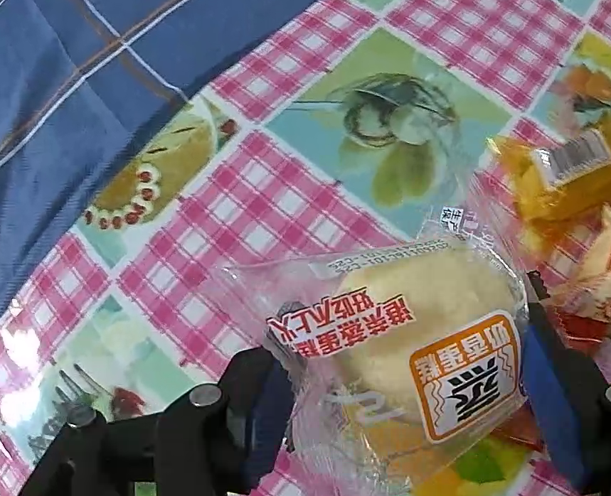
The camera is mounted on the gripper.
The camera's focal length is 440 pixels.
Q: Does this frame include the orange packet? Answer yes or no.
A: yes
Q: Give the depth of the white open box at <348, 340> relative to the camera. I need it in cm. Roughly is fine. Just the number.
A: not in the image
